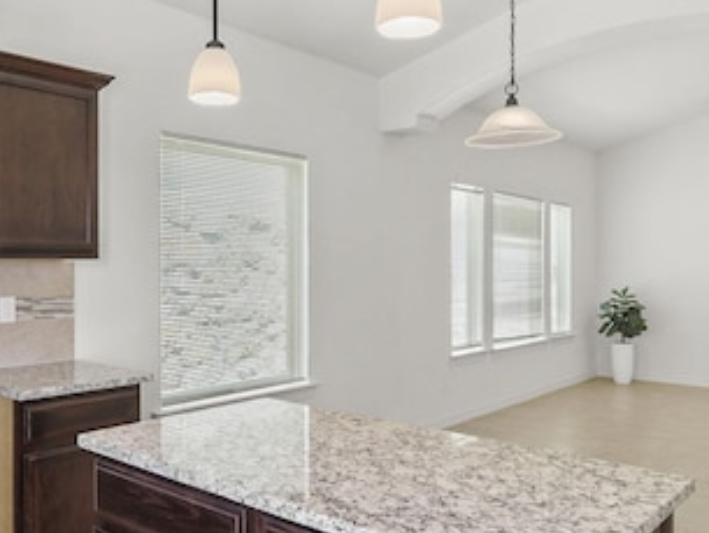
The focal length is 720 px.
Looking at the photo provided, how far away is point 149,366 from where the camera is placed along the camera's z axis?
12.4 ft

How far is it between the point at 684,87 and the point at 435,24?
248 inches

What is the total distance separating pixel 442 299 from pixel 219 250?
2411 mm

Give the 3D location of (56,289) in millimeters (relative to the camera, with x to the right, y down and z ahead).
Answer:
(-1421, 111, 3320)

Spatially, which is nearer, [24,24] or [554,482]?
[554,482]

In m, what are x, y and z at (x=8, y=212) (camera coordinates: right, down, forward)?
(-1.43, -0.22, 2.87)

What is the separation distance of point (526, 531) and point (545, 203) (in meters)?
7.04

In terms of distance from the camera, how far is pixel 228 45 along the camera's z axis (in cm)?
425

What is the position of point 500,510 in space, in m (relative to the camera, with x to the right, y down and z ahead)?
(0.28, 0.47, 1.42)

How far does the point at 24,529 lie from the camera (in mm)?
2660

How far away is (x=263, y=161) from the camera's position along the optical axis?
4.57m

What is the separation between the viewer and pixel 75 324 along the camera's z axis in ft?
11.2

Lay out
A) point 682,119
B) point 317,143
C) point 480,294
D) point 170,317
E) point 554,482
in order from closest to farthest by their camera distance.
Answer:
1. point 554,482
2. point 170,317
3. point 317,143
4. point 480,294
5. point 682,119

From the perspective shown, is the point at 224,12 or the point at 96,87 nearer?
the point at 96,87

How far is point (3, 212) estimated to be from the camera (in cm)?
285

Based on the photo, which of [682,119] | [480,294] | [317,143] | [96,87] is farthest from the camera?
[682,119]

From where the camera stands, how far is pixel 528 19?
4.75 metres

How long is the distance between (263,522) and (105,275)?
235 cm

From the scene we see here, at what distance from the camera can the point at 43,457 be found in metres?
2.69

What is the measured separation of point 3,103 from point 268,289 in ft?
6.98

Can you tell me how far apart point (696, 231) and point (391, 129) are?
4.94 metres

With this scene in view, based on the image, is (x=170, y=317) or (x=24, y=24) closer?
(x=24, y=24)

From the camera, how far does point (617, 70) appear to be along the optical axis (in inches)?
258
